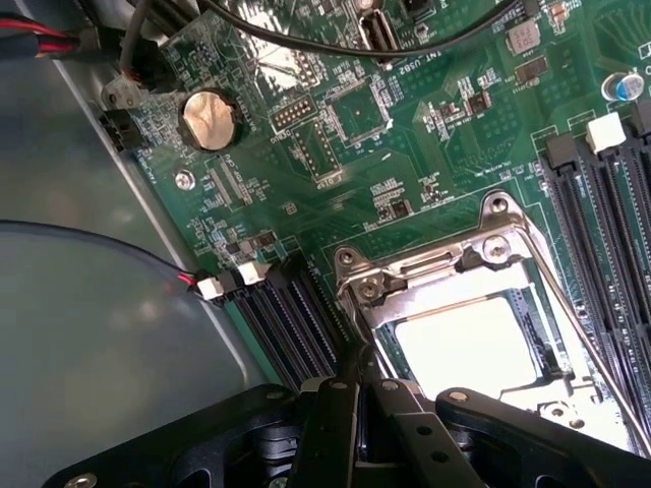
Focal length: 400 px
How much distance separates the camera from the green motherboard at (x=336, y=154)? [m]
0.140 metres or so.
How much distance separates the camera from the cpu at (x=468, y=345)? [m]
0.146 metres or so.
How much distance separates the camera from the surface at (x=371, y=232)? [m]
0.148 metres or so.
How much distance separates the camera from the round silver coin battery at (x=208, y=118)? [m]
0.141 metres or so.
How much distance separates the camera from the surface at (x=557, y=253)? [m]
0.131 metres or so.
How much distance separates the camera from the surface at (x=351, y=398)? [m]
0.103 metres or so.
